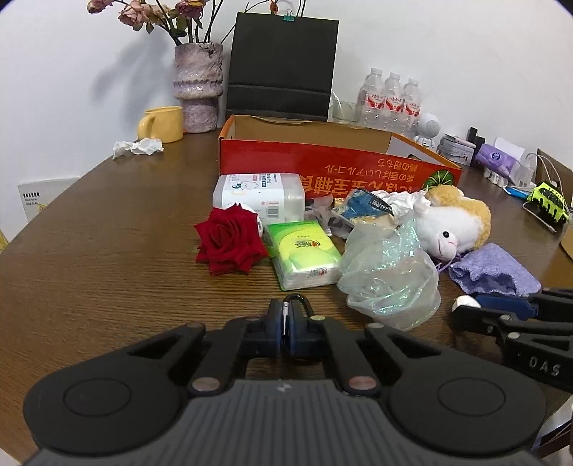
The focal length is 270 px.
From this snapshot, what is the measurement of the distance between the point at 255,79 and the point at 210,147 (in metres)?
0.225

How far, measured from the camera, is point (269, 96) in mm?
600

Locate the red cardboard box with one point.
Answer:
(322,169)

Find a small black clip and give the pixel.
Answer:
(297, 301)

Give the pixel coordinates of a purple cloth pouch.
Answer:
[494, 272]

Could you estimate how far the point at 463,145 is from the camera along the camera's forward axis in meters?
0.713

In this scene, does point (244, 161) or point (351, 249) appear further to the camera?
point (244, 161)

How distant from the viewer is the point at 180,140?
56.9 cm

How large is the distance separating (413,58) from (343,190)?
68.0cm

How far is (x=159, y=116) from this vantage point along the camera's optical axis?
50.6 centimetres

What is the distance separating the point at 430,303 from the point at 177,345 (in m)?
0.148

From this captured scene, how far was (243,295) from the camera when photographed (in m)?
0.193

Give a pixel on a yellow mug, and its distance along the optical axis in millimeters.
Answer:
(161,124), 518 millimeters

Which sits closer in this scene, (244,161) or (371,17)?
(244,161)

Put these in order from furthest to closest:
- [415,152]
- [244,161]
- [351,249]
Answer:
[415,152] → [244,161] → [351,249]

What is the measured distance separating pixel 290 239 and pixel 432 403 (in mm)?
179

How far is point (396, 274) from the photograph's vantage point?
15.1cm

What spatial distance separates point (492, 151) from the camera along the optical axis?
23.72 inches

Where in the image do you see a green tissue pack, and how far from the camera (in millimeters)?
(304,253), 205 millimeters

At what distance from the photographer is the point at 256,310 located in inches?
7.12

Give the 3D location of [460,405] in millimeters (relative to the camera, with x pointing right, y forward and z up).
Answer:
(41, 42, -38)

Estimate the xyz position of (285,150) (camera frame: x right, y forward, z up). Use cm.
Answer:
(0.1, 28.1, 9.5)

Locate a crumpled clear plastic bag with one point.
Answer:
(390, 276)
